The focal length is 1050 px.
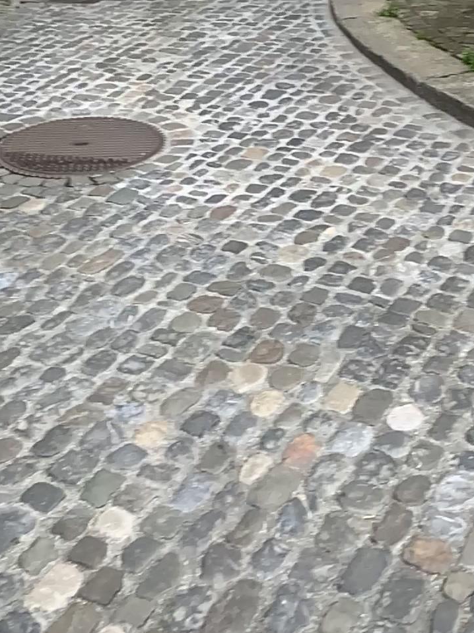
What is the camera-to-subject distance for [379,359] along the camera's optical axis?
279 centimetres

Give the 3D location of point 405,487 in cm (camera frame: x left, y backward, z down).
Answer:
(-36, -234, 36)

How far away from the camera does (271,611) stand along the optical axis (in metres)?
2.03

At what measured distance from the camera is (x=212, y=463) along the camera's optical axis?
242 centimetres

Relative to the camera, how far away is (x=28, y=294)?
3127mm

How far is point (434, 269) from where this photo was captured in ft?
10.6

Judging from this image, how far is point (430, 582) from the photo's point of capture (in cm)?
209

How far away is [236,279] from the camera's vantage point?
10.4ft

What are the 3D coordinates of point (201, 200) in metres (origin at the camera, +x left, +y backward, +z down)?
(0.12, -3.72, -0.41)

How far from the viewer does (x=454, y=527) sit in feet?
7.30

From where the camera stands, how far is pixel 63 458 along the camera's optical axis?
243cm

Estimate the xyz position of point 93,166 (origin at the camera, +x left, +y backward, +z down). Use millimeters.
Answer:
(558, -4038, -583)
